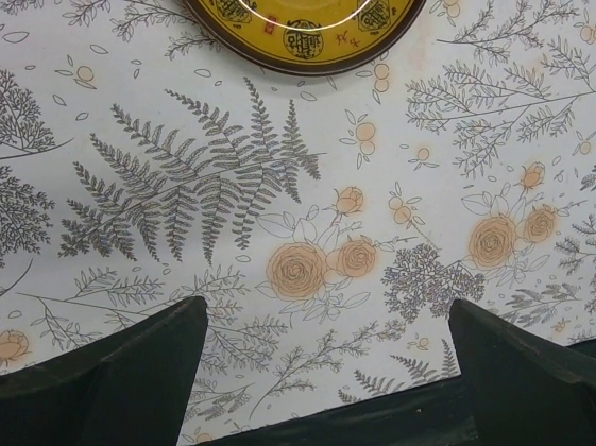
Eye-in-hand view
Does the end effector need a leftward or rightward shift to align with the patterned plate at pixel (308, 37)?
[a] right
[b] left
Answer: b
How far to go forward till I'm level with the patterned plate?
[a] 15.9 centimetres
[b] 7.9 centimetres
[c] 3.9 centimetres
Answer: a
